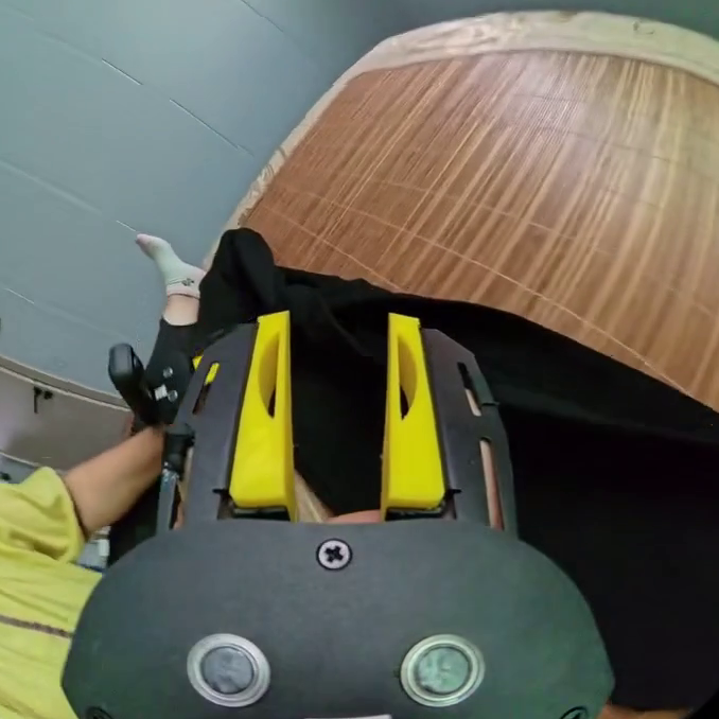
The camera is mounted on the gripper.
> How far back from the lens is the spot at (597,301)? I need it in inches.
~6.7 in
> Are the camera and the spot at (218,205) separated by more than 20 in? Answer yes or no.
yes
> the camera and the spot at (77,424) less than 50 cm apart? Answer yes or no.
no
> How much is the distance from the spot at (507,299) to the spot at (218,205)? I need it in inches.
~47.4 in
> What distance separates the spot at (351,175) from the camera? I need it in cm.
~39.3 cm
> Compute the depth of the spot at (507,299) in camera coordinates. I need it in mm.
~215 mm
